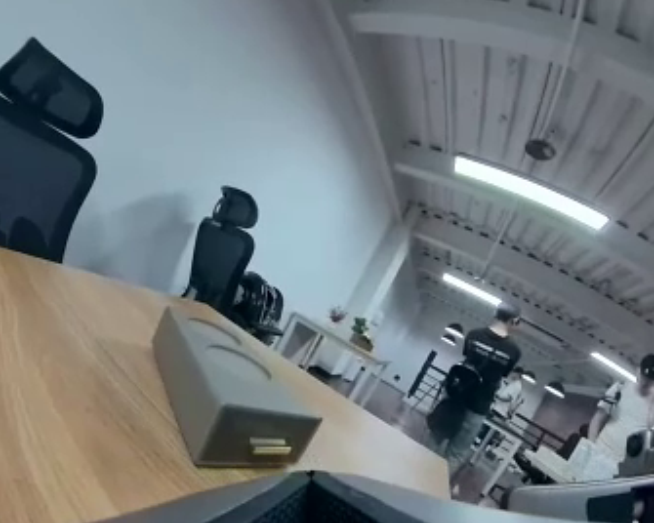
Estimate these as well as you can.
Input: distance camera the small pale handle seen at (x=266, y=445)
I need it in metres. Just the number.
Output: 0.21
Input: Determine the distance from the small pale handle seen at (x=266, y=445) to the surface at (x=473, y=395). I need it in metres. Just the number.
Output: 1.77
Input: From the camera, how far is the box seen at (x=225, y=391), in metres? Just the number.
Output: 0.21
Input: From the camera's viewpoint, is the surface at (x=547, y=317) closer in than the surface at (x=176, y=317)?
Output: No
